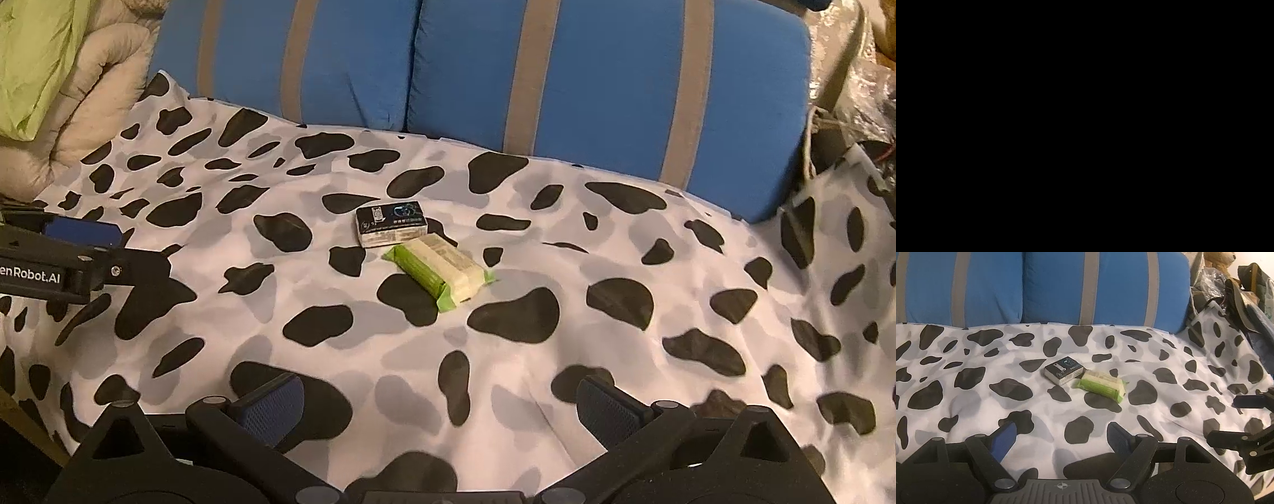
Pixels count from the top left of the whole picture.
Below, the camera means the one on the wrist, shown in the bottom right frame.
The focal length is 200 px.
The cow-print sheet near <958, 373> and the dark tissue pack near <1063, 370> sit about 22.6 cm from each other.
The z-distance from the camera to the cow-print sheet near <958, 373> is 37.6 cm.
Measured from the camera, the dark tissue pack near <1063, 370> is 40.5 cm away.
Lengthwise, the green tissue pack near <1101, 385> comes in at around 9.5 cm.
The z-distance from the camera to the green tissue pack near <1101, 385> is 38.5 cm.
